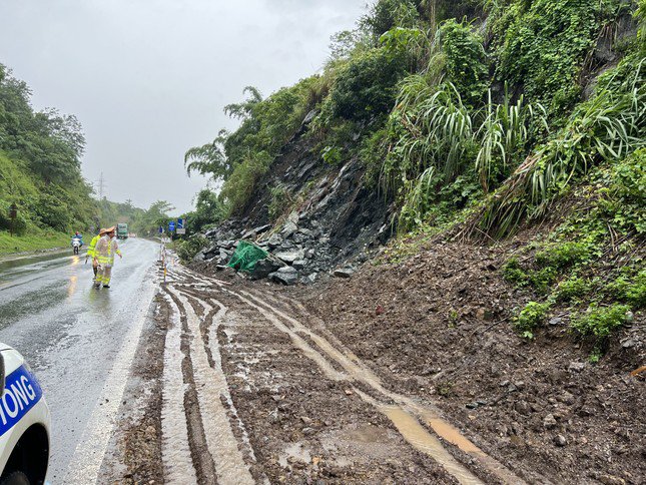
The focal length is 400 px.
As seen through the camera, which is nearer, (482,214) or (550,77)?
(482,214)

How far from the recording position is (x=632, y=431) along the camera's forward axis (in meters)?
3.03

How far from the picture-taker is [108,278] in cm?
1020

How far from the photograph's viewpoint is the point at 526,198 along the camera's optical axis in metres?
6.88

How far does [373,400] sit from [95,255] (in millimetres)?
9140

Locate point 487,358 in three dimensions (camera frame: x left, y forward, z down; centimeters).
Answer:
(-185, 445, 130)

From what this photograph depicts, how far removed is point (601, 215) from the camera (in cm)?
544

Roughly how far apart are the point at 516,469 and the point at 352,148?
14284 mm

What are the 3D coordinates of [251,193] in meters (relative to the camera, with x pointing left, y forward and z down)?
(4.48, 24.92, -3.06)

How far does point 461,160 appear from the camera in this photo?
9.38 m

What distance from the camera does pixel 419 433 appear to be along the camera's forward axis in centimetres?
343

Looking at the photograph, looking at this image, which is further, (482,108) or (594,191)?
(482,108)

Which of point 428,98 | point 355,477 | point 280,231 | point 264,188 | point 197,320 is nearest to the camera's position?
point 355,477

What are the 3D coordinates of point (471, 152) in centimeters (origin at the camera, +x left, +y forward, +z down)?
(-341, 911, -206)

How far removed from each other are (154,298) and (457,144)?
7940mm

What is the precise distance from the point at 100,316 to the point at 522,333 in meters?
6.69

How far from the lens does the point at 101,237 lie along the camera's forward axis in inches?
420

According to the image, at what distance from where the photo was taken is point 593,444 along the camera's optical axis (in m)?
3.04

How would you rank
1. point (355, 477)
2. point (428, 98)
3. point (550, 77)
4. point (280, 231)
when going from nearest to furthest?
1. point (355, 477)
2. point (550, 77)
3. point (428, 98)
4. point (280, 231)

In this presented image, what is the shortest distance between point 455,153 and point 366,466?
317 inches

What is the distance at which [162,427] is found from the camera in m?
3.26

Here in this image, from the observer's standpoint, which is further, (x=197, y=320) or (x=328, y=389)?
(x=197, y=320)

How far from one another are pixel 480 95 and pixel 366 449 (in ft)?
33.4
